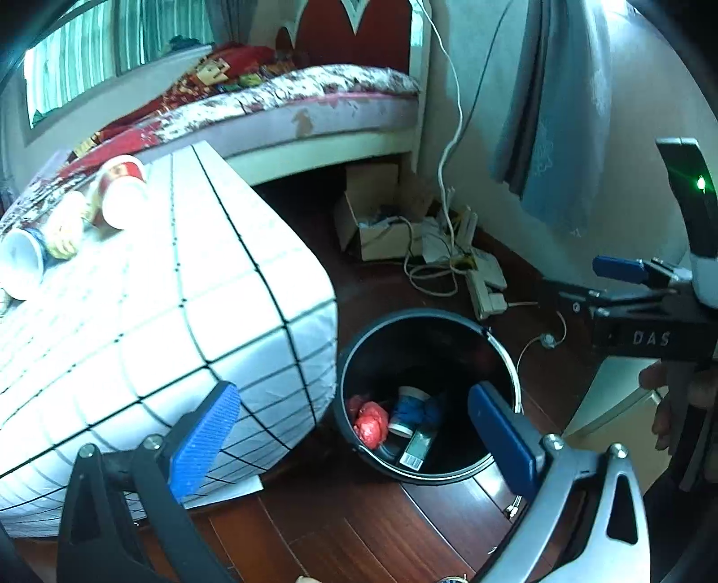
[request] Locate the bed with one point. Write "absent" for anything that's not in the picture.
[reply] <287, 103>
[request] Please report the distance between the lens and the black trash bin. Write "absent" for anything that's not in the picture.
[reply] Approx. 14.6 inches
[request] Say how much deeper point <372, 127> sits than point <431, 336>.
[reply] Approx. 12.1 inches
[request] distance from camera to the red crumpled bag? Write "absent" for anything that's not in the picture.
[reply] Approx. 17.7 inches
